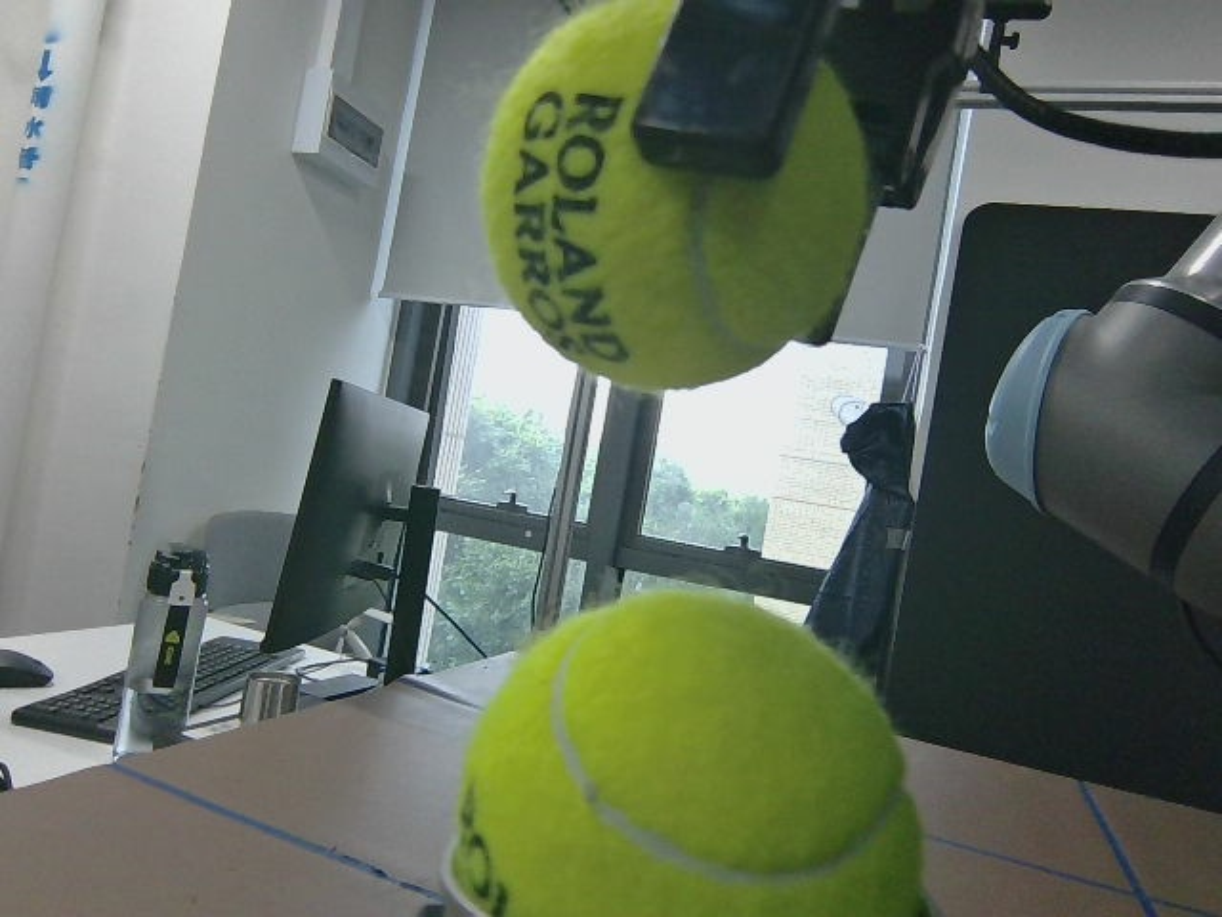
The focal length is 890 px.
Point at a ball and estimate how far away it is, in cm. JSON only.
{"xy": [680, 759], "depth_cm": 11.9}
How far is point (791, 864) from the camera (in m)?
0.12
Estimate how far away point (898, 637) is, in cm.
207.1
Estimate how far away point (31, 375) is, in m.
2.27
